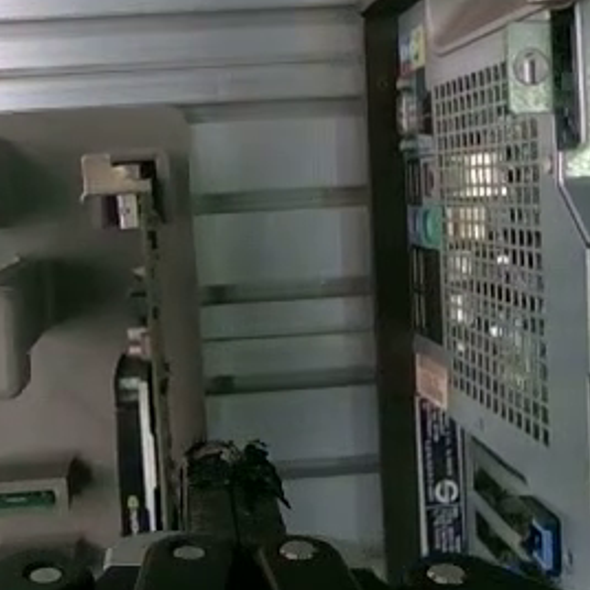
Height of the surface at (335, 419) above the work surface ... 0.0 cm
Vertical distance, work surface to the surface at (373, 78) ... 1.7 cm
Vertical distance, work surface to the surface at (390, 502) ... 1.5 cm
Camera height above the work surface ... 37.7 cm
